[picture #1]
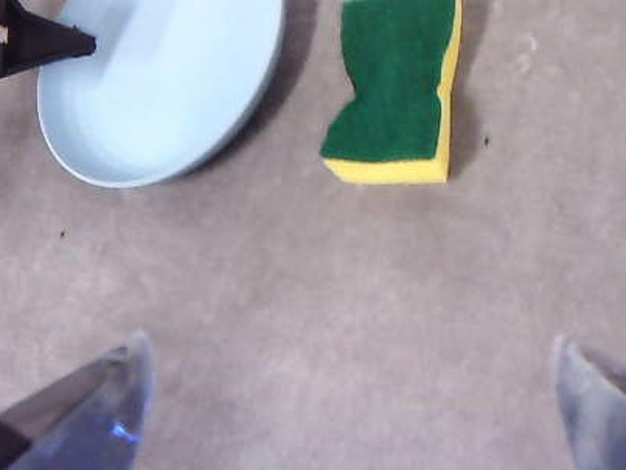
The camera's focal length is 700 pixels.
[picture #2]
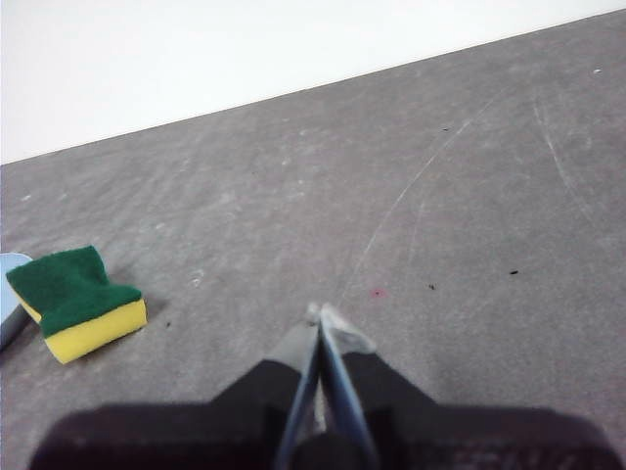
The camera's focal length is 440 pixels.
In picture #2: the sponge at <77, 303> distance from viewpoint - 12.5 inches
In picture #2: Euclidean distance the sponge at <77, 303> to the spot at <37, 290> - 1.6 inches
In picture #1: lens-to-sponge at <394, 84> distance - 14.2 inches
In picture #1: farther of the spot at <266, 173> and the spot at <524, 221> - The spot at <266, 173>
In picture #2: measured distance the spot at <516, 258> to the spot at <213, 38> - 23.6 inches
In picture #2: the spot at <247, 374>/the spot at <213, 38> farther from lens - The spot at <213, 38>
